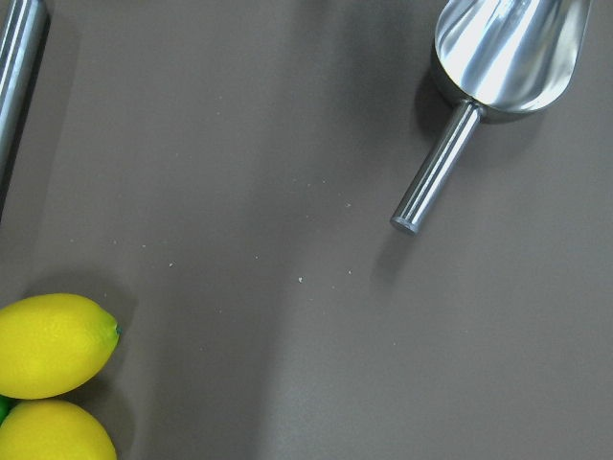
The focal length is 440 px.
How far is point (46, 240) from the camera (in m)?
0.335
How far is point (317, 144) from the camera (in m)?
0.335
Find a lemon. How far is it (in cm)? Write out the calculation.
Position in the image: (58, 337)
Opposite edges: (59, 293), (59, 393)
Size in pixels = 393 - 293 = 100 px
True size ~ 6.4 cm
Distance = focal length * true size / size in pixels = 440 * 6.4 / 100 = 28.2 cm
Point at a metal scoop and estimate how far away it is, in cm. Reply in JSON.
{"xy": [505, 55], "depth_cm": 30.7}
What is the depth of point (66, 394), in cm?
33.0
